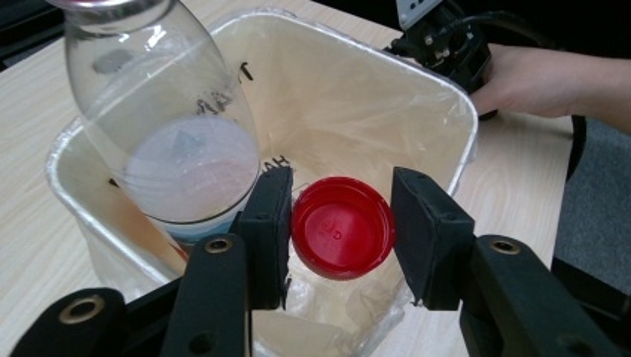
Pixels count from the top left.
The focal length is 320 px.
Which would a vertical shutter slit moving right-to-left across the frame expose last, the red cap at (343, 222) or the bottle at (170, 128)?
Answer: the bottle
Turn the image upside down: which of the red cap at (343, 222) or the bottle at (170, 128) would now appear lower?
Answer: the bottle
